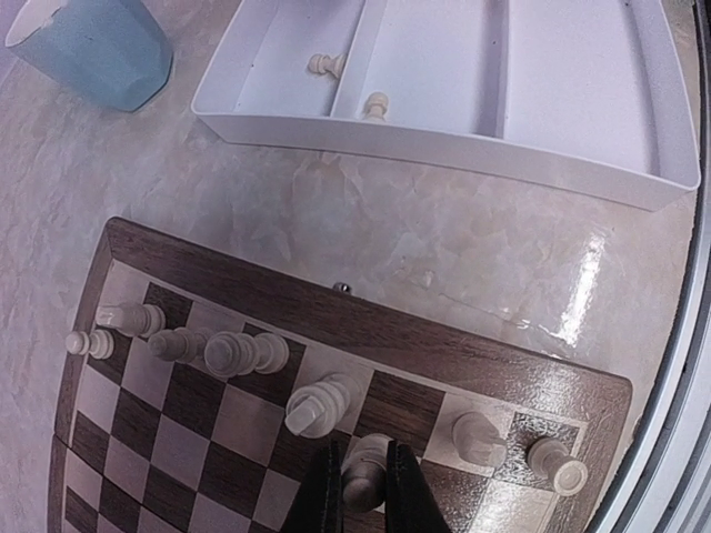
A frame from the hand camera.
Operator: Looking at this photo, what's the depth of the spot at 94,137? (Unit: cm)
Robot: 25.0 centimeters
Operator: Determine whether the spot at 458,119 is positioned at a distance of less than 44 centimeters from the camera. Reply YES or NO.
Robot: YES
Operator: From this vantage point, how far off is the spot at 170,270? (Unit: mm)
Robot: 184 millimeters
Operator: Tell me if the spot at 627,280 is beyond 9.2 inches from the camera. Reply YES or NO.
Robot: NO
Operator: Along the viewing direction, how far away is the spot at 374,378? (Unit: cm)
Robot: 15.7 centimeters
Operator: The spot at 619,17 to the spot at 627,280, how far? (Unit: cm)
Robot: 18.9 centimeters
